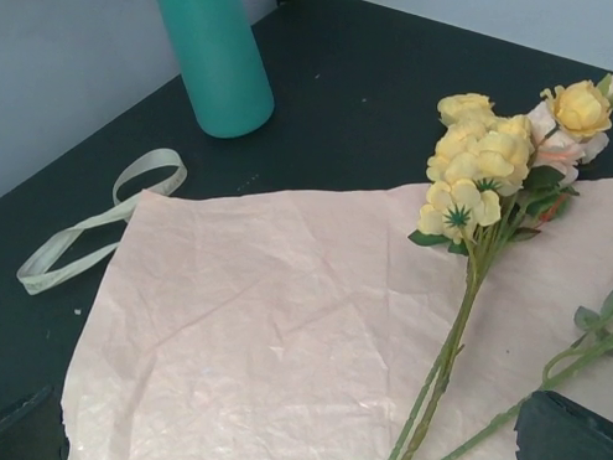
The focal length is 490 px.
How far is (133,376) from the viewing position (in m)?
0.399

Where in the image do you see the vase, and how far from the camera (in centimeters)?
(209, 44), 49.6 centimeters

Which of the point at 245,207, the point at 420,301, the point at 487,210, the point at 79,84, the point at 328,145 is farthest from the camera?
the point at 79,84

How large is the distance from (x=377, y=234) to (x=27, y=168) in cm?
52.0

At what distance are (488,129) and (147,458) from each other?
1.287 feet

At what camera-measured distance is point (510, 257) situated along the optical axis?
1.412 ft

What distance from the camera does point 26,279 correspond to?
18.91 inches

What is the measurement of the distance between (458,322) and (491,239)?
0.243ft

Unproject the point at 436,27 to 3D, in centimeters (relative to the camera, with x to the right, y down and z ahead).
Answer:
(17.5, -27.2, 67.3)

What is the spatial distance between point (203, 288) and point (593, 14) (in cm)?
50.2

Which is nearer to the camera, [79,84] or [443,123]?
[443,123]

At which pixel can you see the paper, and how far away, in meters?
(258, 361), 0.399 meters

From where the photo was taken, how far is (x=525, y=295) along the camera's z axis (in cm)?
40.5

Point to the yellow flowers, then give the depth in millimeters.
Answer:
(482, 168), 380 millimeters

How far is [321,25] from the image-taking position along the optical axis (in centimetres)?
73.1

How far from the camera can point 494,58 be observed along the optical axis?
61.1cm

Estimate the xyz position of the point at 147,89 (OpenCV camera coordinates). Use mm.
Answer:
(-250, -220, 756)

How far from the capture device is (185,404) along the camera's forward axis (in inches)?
15.04

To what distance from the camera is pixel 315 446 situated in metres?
0.352
